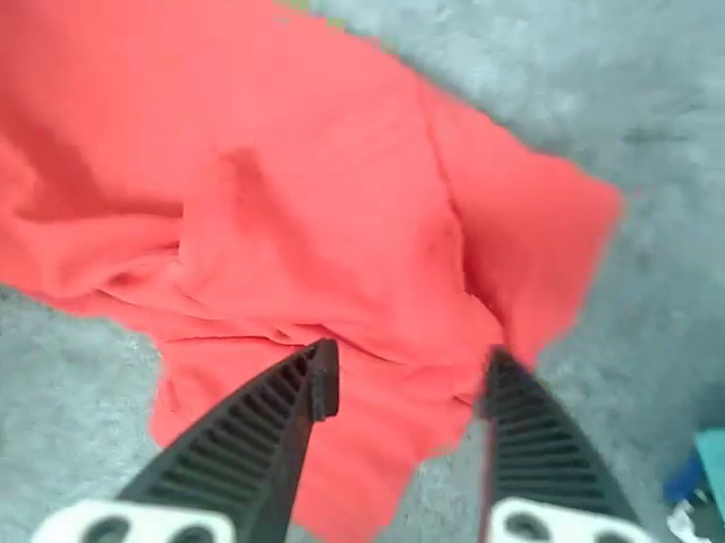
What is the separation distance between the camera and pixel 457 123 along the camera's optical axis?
193 millimetres

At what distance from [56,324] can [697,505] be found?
0.912 ft

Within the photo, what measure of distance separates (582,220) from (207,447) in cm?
15.5

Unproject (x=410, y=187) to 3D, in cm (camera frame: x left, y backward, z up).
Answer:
(-1.4, -19.6, 3.3)

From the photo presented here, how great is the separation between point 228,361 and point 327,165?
89 mm

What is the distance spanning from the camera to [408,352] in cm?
20.3

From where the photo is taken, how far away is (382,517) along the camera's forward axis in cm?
22.6

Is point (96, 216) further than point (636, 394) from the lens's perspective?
No

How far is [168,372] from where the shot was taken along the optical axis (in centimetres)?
20.9

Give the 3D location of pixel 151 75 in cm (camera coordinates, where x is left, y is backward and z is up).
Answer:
(8.3, -19.1, 7.3)

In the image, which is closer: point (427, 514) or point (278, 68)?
point (278, 68)

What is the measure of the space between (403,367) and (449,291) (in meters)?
0.038

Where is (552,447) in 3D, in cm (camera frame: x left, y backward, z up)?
(-3.2, -9.3, -3.2)

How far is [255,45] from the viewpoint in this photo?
0.622ft

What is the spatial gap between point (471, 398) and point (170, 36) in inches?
7.22

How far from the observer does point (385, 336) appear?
0.201 m

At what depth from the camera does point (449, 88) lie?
19.7 centimetres

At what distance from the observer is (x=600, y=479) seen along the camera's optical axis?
0.276ft

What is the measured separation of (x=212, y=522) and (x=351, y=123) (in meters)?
0.152

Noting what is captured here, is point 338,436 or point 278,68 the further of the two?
point 338,436

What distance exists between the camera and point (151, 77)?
0.626 ft
